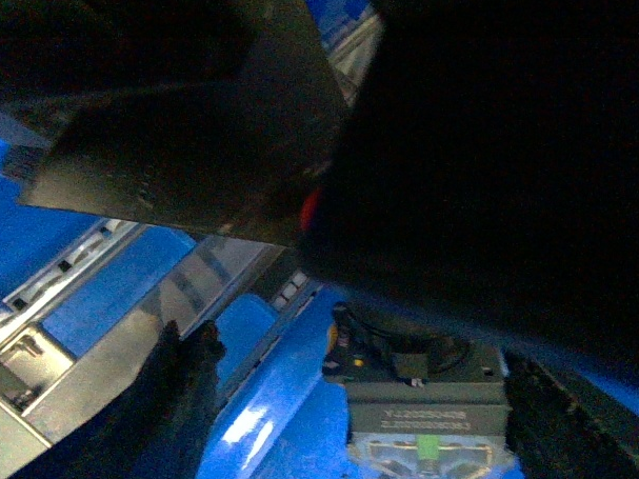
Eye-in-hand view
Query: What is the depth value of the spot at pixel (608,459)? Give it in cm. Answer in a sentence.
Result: The spot at pixel (608,459) appears at a camera distance of 6.2 cm.
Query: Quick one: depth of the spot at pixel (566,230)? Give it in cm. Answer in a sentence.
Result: The distance from the camera to the spot at pixel (566,230) is 3.1 cm.
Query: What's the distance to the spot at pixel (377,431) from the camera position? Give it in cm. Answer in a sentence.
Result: The spot at pixel (377,431) sits 10.9 cm from the camera.
